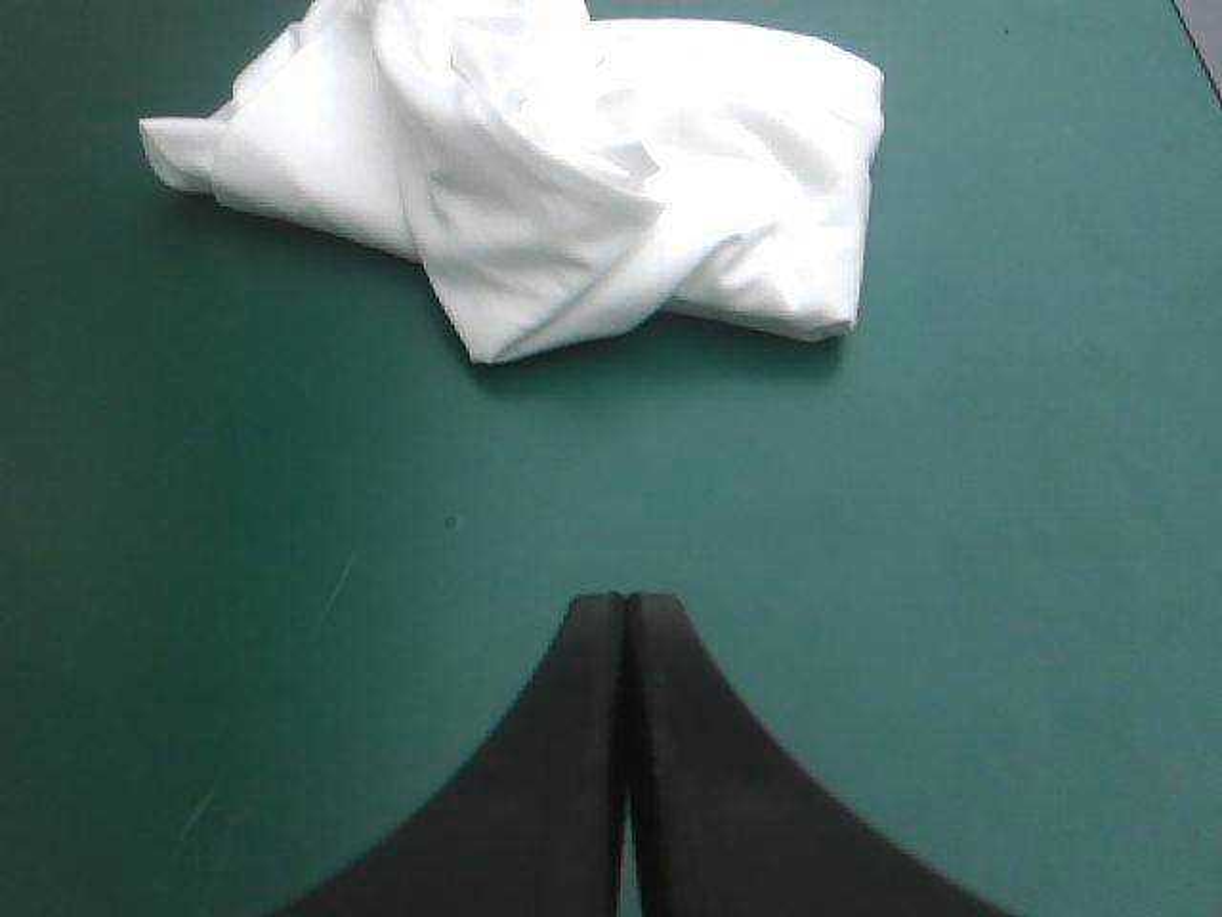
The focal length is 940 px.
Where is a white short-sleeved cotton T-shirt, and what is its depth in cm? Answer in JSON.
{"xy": [554, 182], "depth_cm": 34.0}
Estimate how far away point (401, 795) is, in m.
0.283
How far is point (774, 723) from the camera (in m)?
0.293
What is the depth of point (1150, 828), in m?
0.274
